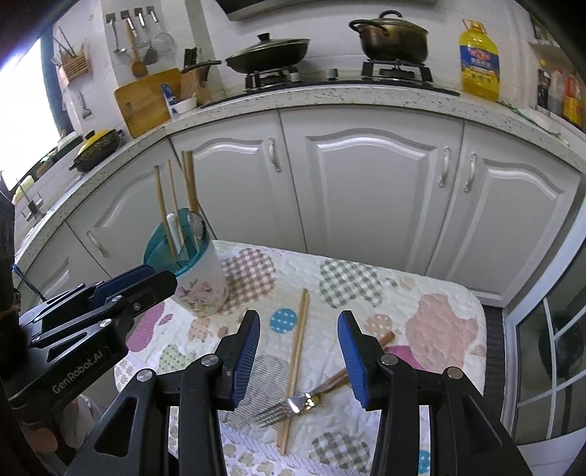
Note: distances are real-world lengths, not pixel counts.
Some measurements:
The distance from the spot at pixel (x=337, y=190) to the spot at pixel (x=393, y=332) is 0.434 m.
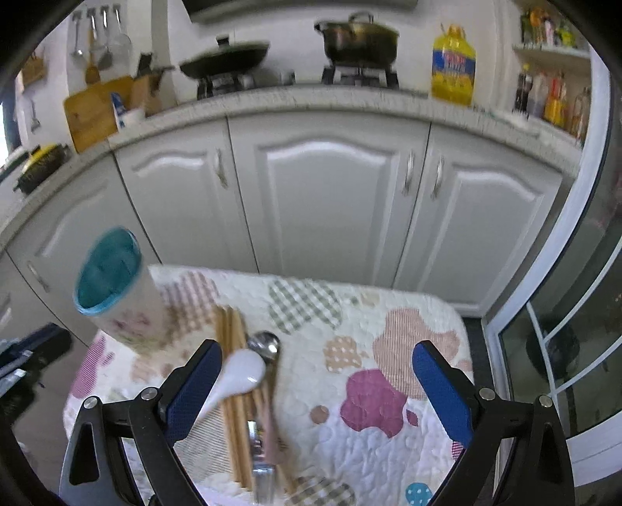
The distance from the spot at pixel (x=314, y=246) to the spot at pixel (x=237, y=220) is 0.234 m.
